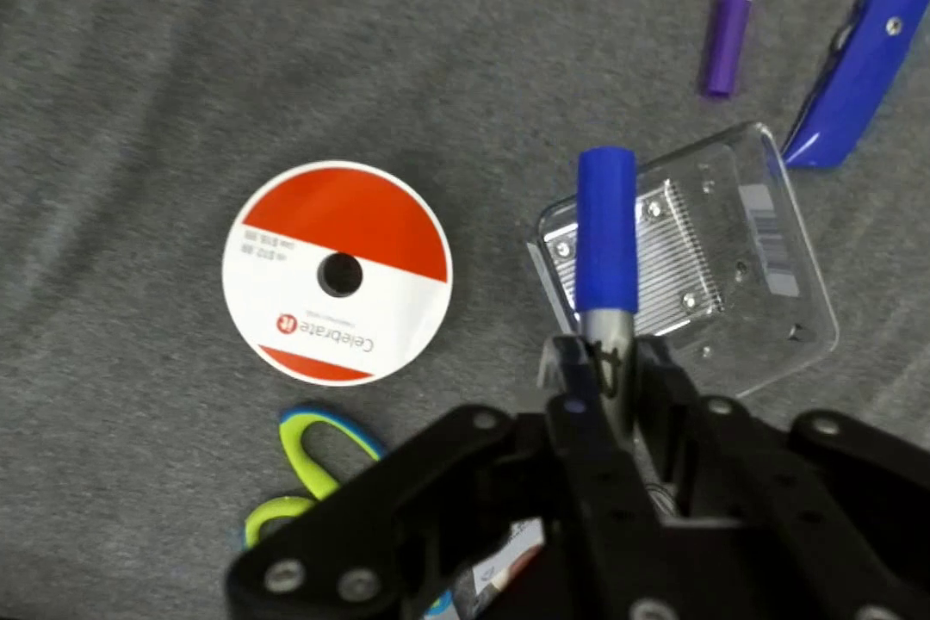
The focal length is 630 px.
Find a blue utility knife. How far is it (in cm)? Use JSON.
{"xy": [874, 40], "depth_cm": 30.5}
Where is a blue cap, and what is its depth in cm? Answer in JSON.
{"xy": [606, 287], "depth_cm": 16.7}
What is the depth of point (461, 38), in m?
0.30
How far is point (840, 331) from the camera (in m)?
0.33
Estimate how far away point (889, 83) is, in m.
0.31
